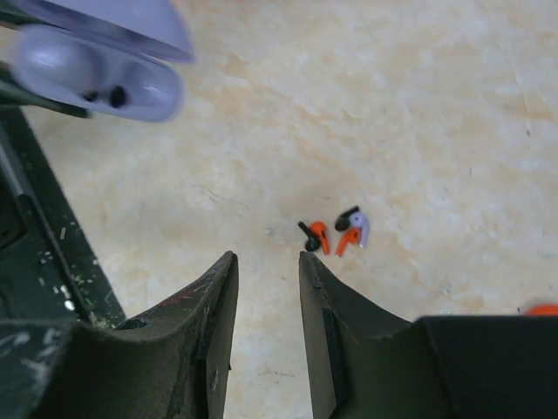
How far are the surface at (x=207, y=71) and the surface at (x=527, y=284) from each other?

39.4 centimetres

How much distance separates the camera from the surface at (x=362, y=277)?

31.9 centimetres

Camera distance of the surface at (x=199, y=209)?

35.6 centimetres

